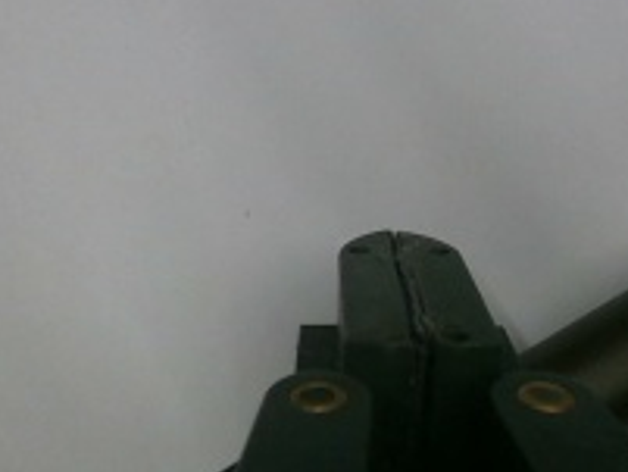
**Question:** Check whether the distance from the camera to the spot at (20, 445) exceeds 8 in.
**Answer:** No

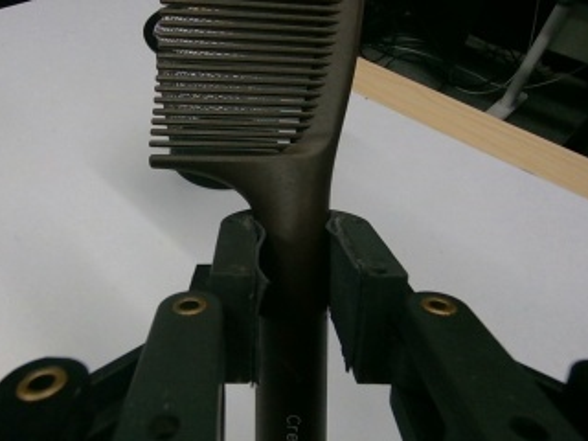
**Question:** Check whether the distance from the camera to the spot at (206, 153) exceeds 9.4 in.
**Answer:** No

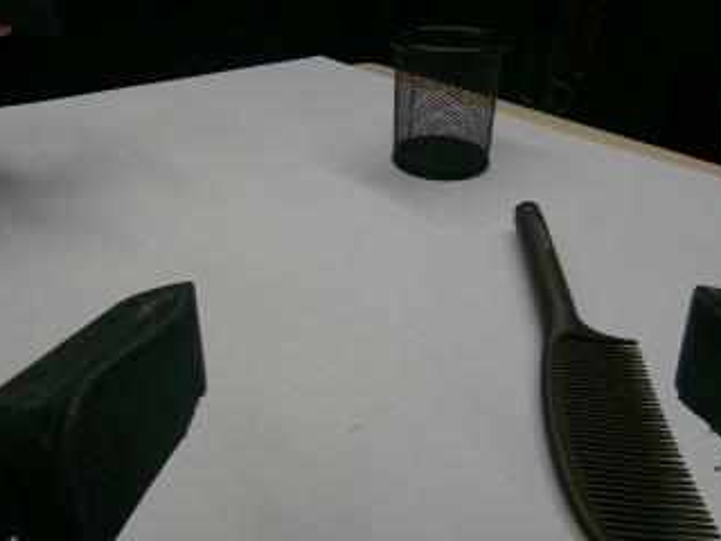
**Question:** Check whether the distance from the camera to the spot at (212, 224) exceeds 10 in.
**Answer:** Yes

